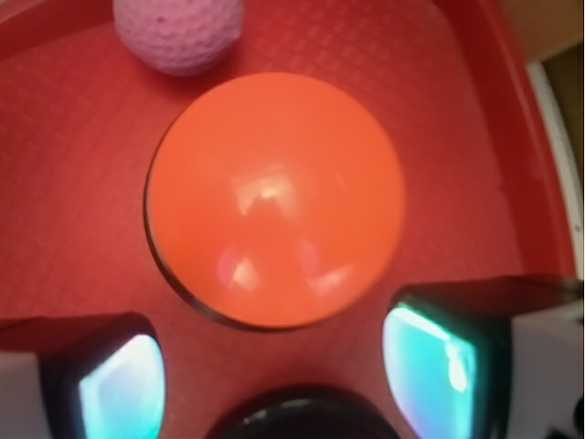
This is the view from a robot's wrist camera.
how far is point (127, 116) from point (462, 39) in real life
about 0.148 m
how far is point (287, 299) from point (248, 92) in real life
about 0.058 m
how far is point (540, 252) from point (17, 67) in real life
about 0.234 m
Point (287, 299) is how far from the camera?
about 0.082 m
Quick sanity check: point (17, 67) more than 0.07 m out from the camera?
yes
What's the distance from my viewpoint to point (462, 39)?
about 0.127 m
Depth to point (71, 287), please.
about 0.109 m
